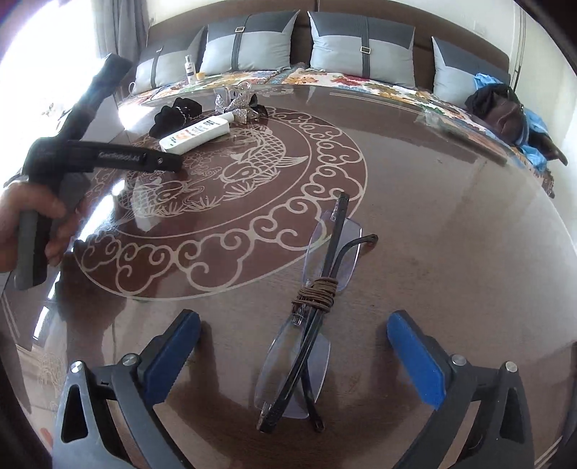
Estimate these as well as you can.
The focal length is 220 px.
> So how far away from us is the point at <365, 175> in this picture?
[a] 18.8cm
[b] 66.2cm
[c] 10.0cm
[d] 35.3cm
a
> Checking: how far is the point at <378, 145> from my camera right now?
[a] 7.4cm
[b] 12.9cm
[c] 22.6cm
c
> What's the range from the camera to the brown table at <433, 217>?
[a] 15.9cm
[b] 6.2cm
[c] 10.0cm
a
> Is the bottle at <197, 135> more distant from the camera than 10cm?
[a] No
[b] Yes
b
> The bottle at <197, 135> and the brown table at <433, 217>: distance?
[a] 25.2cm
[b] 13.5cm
a
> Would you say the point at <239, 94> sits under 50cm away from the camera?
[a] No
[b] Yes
b
